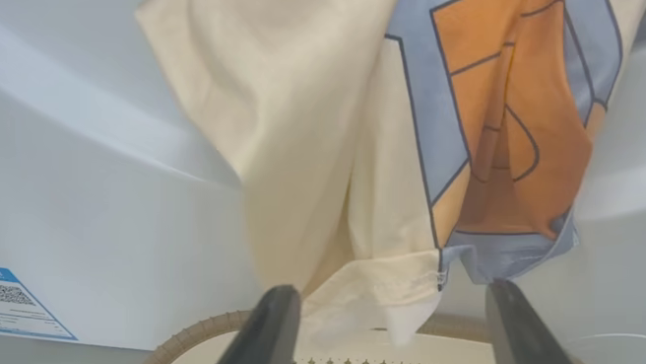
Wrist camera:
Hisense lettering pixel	No Hisense lettering visible.
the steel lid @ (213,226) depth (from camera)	Not in the image.
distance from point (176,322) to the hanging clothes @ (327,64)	28 cm.
